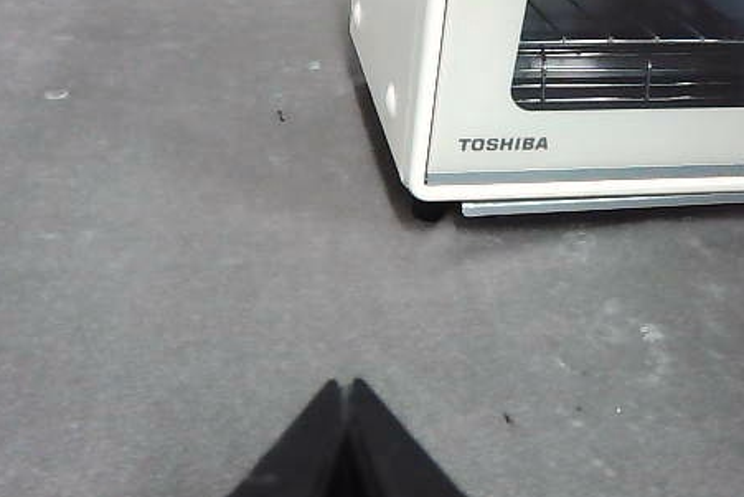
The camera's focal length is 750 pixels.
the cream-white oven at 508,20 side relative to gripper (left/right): Right.
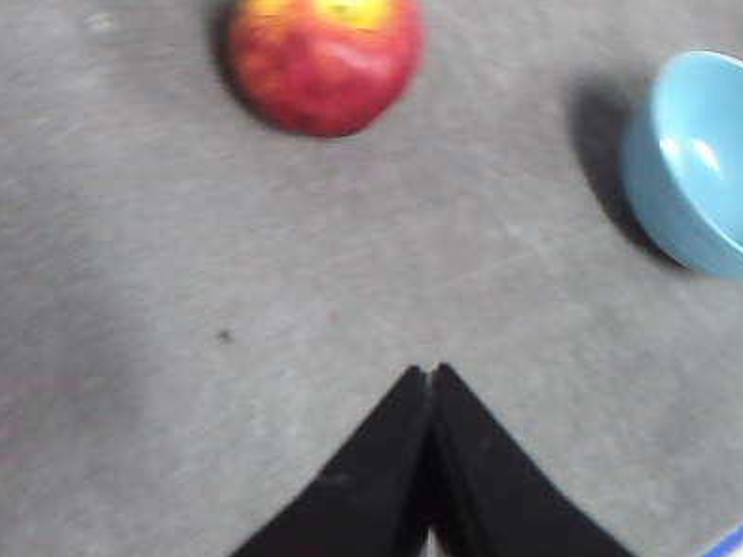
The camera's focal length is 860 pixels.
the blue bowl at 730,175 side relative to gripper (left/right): Right.
